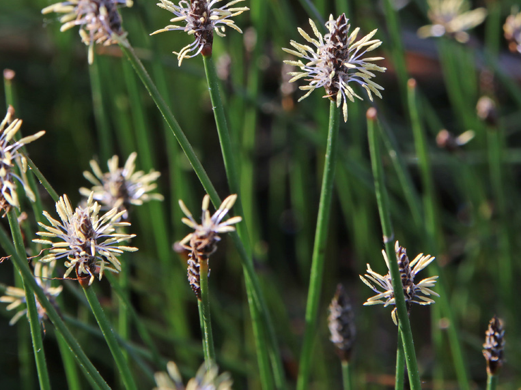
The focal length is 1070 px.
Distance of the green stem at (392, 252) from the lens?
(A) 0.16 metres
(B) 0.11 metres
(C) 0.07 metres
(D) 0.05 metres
(A) 0.16 metres
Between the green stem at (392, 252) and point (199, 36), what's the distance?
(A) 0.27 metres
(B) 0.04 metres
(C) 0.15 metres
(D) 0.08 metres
(B) 0.04 metres
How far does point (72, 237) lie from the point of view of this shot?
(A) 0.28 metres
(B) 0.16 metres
(B) 0.16 metres
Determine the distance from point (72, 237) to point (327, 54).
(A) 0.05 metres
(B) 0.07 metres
(A) 0.05 metres
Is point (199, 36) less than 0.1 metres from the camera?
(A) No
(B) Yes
(A) No
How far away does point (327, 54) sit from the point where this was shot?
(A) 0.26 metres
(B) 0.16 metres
(B) 0.16 metres
